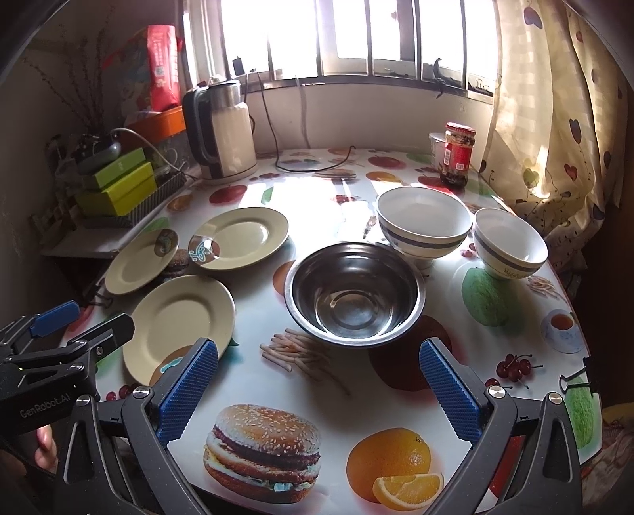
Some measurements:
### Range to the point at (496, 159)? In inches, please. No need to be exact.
I'd estimate 18 inches.

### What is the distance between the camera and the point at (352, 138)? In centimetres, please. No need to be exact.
Looks like 63 centimetres.

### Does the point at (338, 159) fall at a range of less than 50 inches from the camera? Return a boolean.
true

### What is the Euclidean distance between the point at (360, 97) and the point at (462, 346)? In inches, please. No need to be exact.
Looks like 26 inches.

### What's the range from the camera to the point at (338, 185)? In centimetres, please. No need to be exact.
Roughly 45 centimetres.

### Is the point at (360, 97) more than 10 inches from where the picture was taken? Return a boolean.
true

